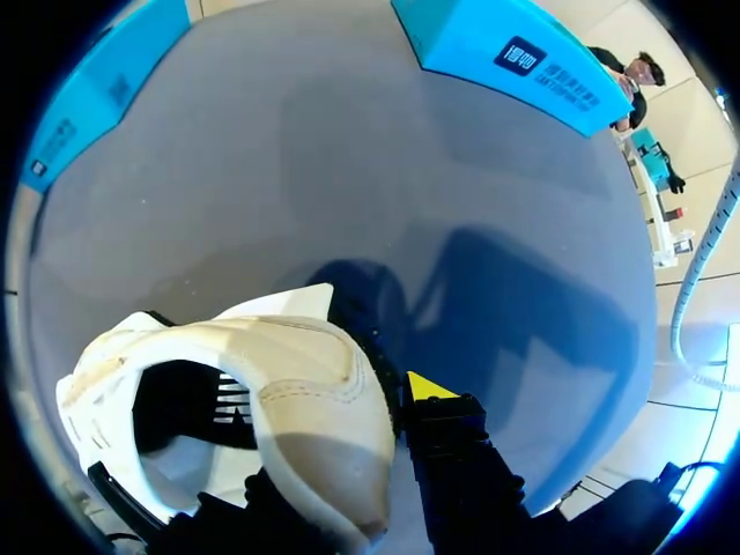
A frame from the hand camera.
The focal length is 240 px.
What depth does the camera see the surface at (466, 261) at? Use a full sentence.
The estimated depth of the surface at (466, 261) from the camera is 18.6 cm.

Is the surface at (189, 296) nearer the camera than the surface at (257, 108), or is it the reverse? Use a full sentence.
Of the surface at (189, 296) and the surface at (257, 108), nearest the camera position is the surface at (189, 296).

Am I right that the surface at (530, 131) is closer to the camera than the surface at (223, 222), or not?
nope

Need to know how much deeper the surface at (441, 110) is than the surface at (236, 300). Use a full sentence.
Subtracting the depth of the surface at (236, 300) from that of the surface at (441, 110) gives 5.3 cm.

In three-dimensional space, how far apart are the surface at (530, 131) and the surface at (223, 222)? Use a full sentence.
The Euclidean distance from the surface at (530, 131) to the surface at (223, 222) measures 35.5 cm.

